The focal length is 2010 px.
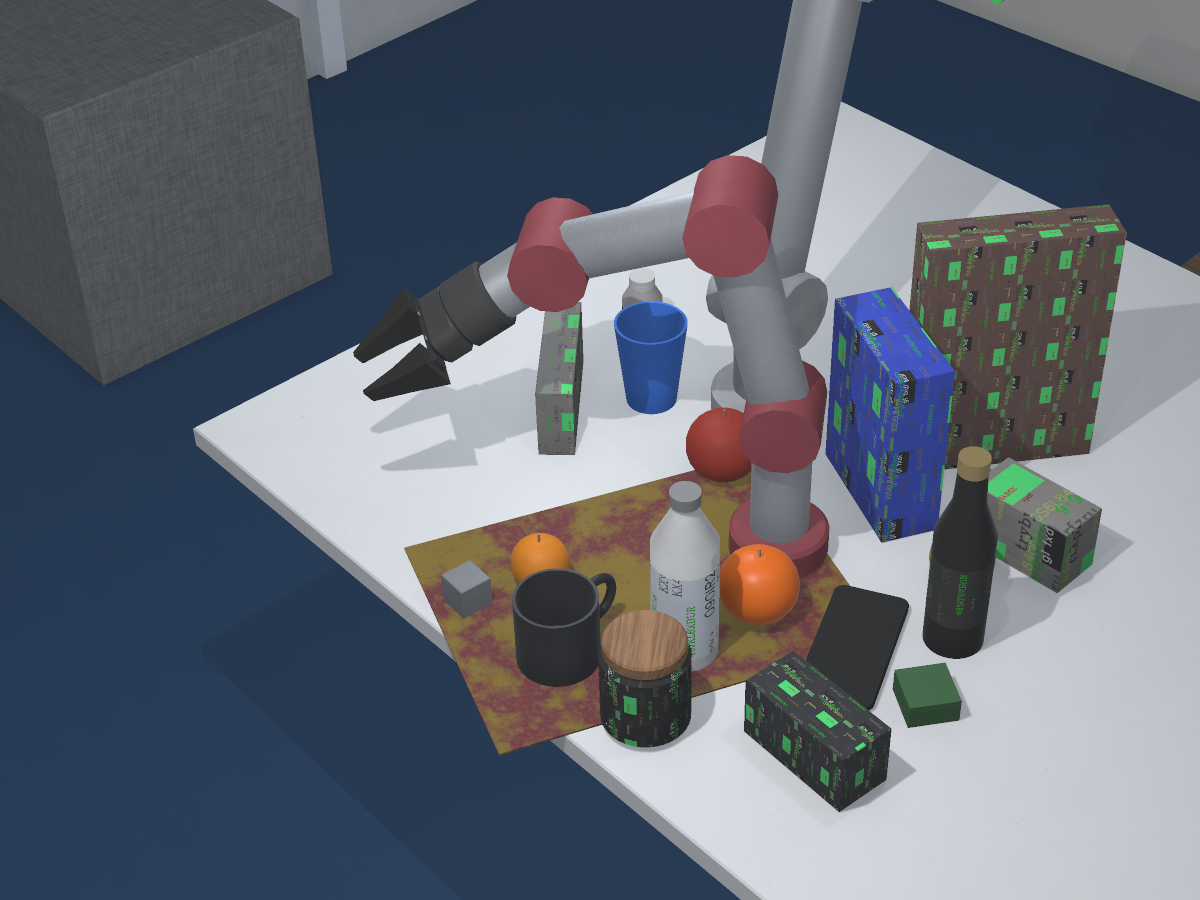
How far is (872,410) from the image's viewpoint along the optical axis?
203.5cm

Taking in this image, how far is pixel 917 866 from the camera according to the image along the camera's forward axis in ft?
5.79

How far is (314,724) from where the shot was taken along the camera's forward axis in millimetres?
3145

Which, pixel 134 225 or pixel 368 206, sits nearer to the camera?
pixel 134 225

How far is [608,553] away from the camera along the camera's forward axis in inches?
82.13

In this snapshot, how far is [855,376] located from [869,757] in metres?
0.44

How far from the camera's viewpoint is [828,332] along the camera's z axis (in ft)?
7.81

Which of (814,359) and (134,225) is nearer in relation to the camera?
(814,359)

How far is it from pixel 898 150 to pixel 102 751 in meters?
1.51

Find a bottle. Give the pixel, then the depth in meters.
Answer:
(688, 571), 1.867 meters

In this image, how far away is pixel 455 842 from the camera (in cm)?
295.6

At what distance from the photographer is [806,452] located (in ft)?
6.38

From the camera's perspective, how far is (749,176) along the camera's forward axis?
5.978 ft

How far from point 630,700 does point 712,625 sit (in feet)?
0.46

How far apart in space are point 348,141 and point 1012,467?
107.83 inches

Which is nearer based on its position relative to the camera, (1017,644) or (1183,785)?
(1183,785)

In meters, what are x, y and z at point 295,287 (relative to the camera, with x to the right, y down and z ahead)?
(-0.613, -0.327, 4.048)

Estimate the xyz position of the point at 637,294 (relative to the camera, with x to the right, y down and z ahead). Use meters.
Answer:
(0.043, -0.178, 2.305)
